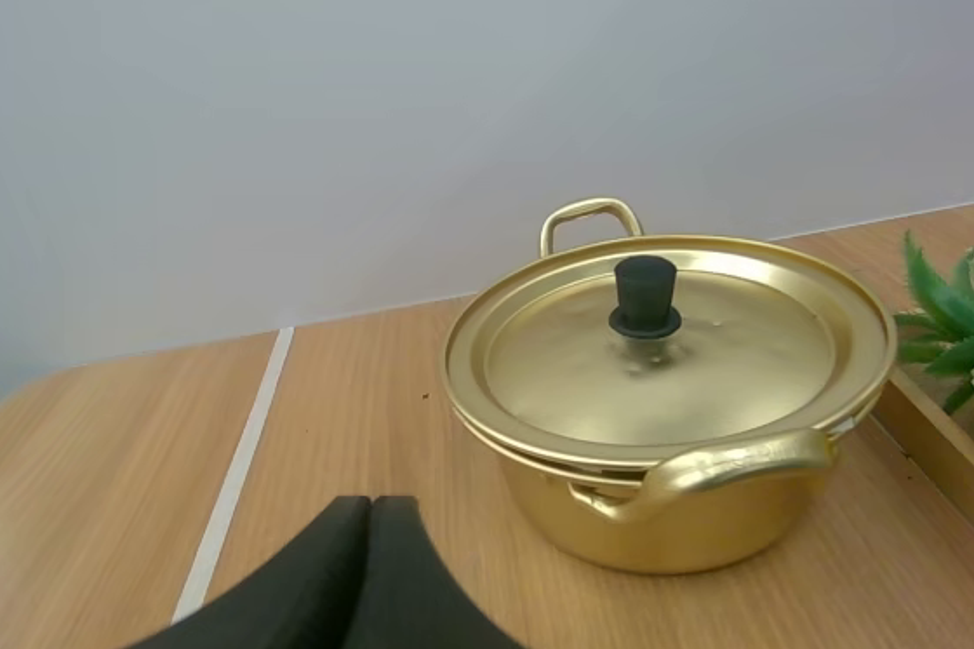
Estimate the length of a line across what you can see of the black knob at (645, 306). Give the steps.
True span ≈ 3.2 cm
Edges: (645, 256), (645, 338)
Span in the image = 338 - 256 = 82 px
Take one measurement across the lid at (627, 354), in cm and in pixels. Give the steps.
True span ≈ 16.8 cm
Edges: (448, 392), (877, 301)
Span in the image = √((877 - 448)² + (392 - 301)²) = 439 px
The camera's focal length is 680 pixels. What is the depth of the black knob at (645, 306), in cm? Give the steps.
Distance from the camera = focal length · true span / span in the image = 680 · 3.2 / 82 = 26.5 cm
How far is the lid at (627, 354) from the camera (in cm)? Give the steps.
Distance from the camera = focal length · true span / span in the image = 680 · 16.8 / 439 = 26.0 cm
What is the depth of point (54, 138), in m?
0.42
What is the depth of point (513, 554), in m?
0.28
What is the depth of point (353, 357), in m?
0.45
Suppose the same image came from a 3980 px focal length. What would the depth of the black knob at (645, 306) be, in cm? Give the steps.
Distance from the camera = focal length · true span / span in the image = 3980 · 3.2 / 82 = 155.3 cm
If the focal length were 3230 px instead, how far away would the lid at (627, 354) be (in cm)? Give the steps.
Distance from the camera = focal length · true span / span in the image = 3230 · 16.8 / 439 = 123.6 cm
